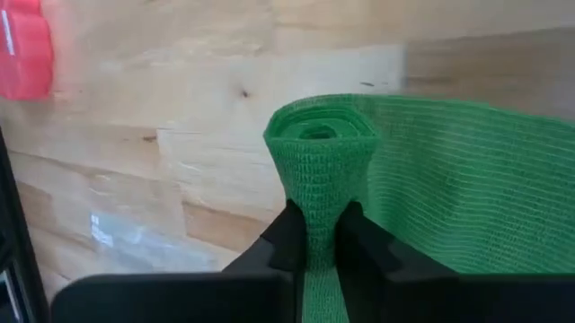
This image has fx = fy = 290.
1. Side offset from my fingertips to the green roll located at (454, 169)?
Right 5.6 cm.
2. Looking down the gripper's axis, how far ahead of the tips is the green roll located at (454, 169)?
Around 1.5 cm.
